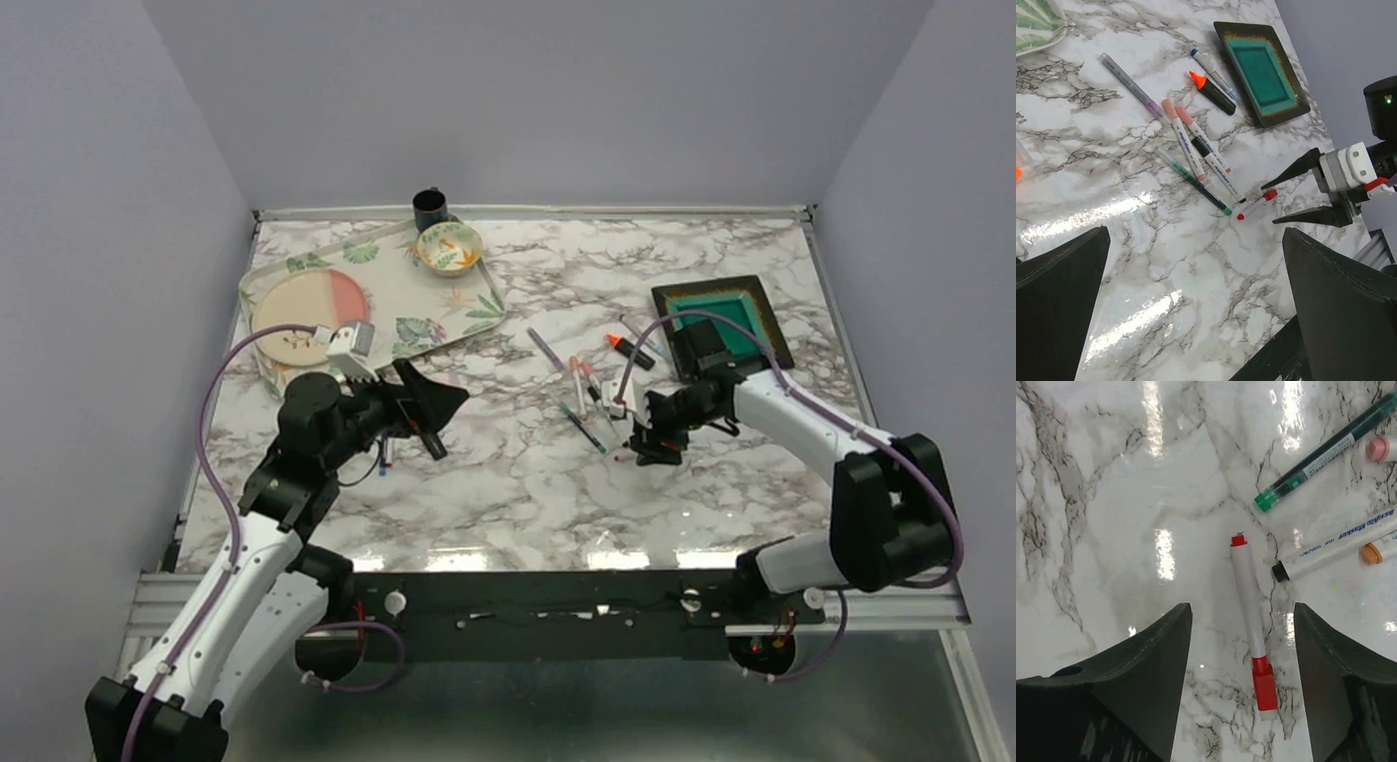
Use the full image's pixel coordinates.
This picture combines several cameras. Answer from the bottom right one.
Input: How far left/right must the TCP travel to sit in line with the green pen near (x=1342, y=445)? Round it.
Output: 2 inches right
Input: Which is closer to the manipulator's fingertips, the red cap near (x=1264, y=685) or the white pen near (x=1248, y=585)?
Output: The white pen
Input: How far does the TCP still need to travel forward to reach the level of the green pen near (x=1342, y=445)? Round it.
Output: 3 inches
